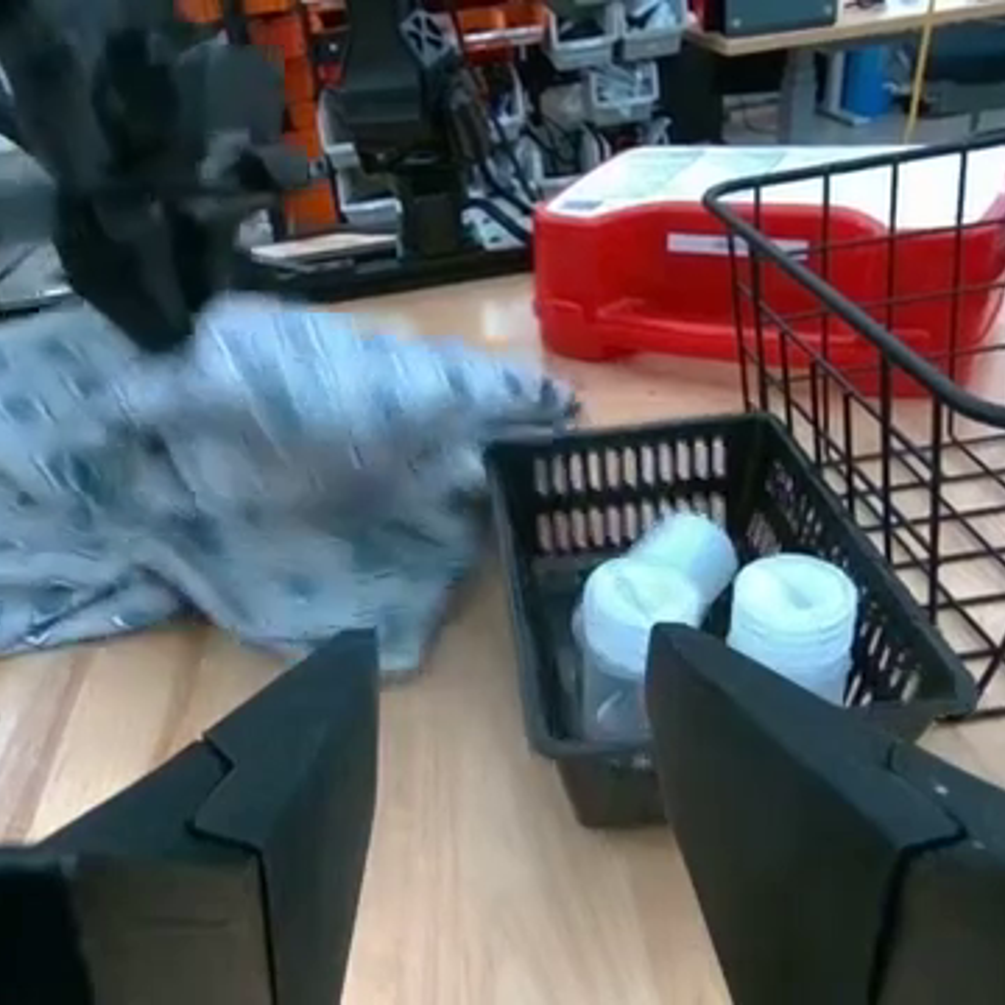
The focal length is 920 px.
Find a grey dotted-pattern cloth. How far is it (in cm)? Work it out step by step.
Location: (235, 475)
Opposite edges: (209, 615), (223, 297)
Apparent size = √((223 − 209)² + (615 − 297)²) = 318 px
Physical size ≈ 12.9 cm
Depth = focal length × physical size / apparent size = 920 × 12.9 / 318 = 37.3 cm
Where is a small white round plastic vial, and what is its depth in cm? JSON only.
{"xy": [637, 596], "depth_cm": 26.7}
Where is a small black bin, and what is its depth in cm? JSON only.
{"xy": [596, 484], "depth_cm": 36.7}
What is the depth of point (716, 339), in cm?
48.6
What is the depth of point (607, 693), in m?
0.269
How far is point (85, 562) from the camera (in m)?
0.398
